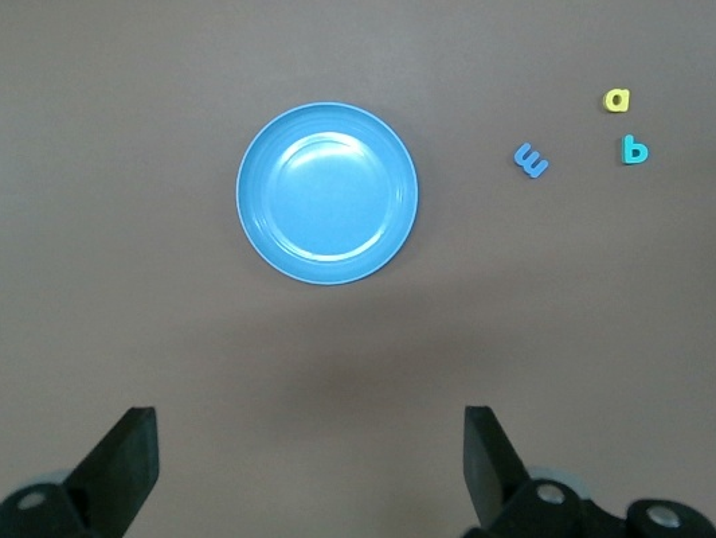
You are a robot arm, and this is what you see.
Q1. How long is a straight line from the fingertips to the blue plate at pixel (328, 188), in cm? Round it.
A1. 43 centimetres

